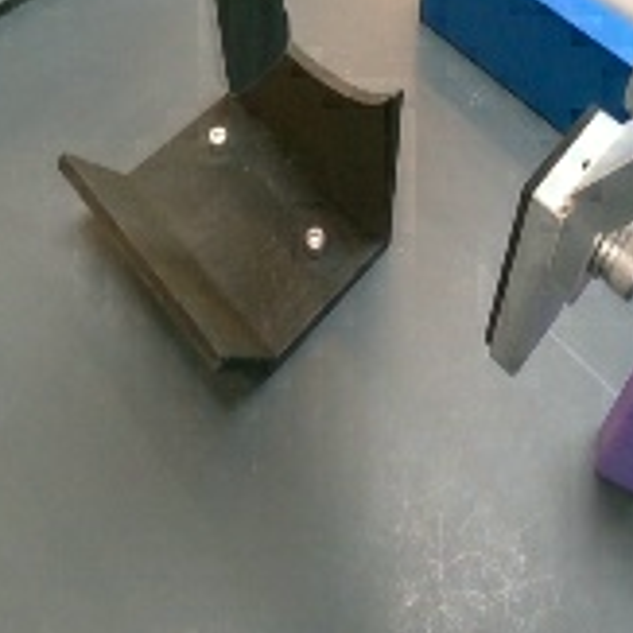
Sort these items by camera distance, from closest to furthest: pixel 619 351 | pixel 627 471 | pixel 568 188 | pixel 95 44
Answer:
pixel 568 188 → pixel 627 471 → pixel 619 351 → pixel 95 44

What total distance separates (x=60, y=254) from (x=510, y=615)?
24.3 centimetres

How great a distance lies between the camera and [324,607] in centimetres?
23.2

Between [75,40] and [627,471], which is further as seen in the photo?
[75,40]

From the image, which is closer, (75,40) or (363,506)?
(363,506)

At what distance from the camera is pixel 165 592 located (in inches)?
9.31

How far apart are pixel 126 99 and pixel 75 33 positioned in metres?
0.064

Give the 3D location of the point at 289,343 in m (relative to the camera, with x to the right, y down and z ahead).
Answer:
(-0.012, 0.009, 0.275)

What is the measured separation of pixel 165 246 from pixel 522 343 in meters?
0.189

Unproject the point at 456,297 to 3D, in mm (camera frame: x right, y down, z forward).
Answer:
(68, -7, 291)

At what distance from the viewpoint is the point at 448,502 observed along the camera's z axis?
0.248 m

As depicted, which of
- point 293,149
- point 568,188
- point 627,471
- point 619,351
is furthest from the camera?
point 293,149

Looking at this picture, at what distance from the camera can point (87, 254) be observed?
1.011 feet

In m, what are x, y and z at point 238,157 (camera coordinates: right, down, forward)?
(-0.041, -0.064, 0.324)

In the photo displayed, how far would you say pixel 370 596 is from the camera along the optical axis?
0.764 ft

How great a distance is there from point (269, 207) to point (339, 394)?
0.085m

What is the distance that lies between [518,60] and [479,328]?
0.436ft

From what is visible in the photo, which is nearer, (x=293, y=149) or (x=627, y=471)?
(x=627, y=471)

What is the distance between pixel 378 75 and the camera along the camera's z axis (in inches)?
14.23

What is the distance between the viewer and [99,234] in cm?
31.3

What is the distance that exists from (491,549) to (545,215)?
0.155 m

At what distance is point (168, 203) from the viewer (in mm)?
312

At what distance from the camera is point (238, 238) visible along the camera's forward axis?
0.986ft
